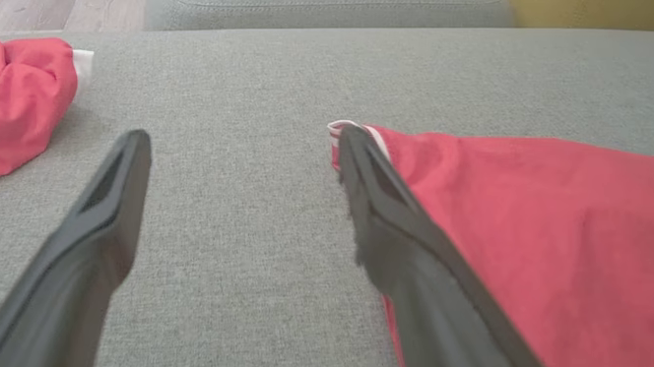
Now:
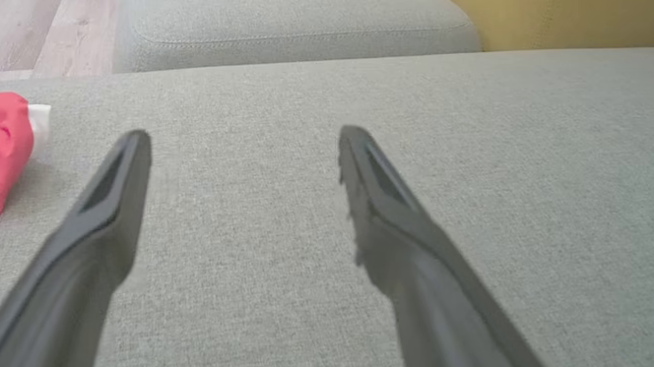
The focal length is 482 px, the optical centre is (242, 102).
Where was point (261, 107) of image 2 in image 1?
[294, 67]
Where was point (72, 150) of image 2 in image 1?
[111, 97]
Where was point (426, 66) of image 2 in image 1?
[460, 37]
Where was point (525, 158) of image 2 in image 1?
[555, 128]
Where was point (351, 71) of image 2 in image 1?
[383, 38]
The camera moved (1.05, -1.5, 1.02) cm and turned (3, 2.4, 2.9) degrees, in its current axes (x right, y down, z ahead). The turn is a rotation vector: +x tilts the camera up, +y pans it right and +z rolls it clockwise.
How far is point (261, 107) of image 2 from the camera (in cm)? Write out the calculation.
In image 1: (294, 67)
Lens distortion: small
With the camera's turn undone = (294, 67) rotated by (-3, -2.4, -2.9) degrees = (272, 90)
Shift in y = 90 - 107 = -17 px
Pixels from centre = 90 - 102 = -12 px
Depth = (focal length * move down - pixels from centre * move ahead) / shift = (482 * (-1.5) - (-12) * 1.02) / (-17) = (-723 - (-12.24)) / (-17) = -710.76 / (-17) = 41.8 cm
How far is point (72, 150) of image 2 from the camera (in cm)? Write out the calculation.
In image 1: (111, 97)
Lens distortion: small
With the camera's turn undone = (111, 97) rotated by (-3, -2.4, -2.9) degrees = (89, 130)
Shift in y = 130 - 150 = -20 px
Pixels from centre = 130 - 102 = 28 px
Depth = (focal length * move down - pixels from centre * move ahead) / shift = (482 * (-1.5) - 28 * 1.02) / (-20) = (-723 - 28.56) / (-20) = -751.56 / (-20) = 37.6 cm
